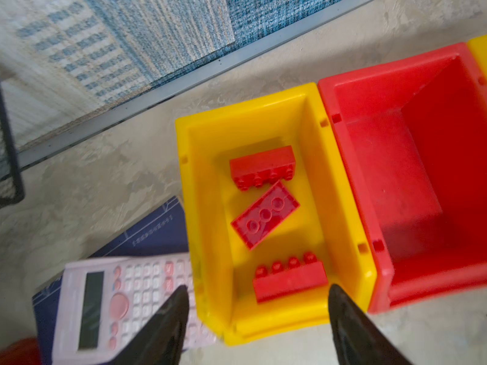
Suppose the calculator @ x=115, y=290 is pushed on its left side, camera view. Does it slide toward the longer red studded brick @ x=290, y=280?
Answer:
yes
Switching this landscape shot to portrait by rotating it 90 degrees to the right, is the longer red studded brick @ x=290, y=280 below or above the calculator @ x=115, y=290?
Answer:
below
